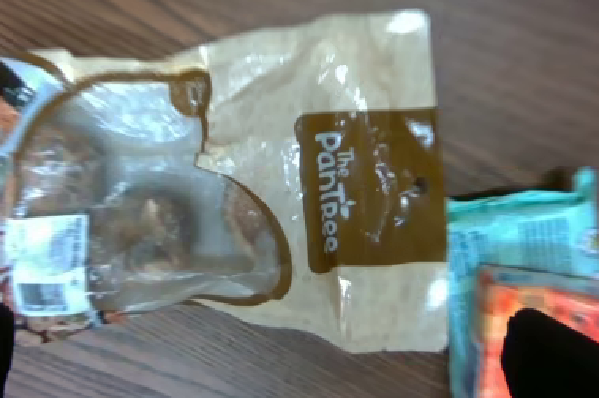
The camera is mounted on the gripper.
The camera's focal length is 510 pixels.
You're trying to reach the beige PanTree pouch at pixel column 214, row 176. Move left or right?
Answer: Left.
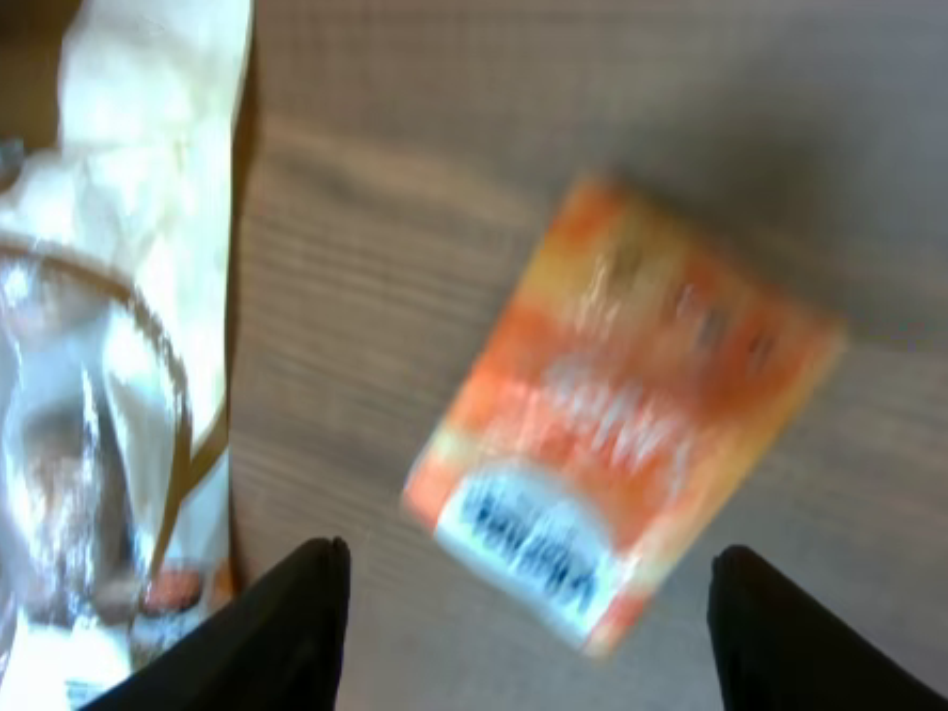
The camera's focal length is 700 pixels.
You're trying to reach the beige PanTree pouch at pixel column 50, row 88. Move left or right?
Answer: Left.
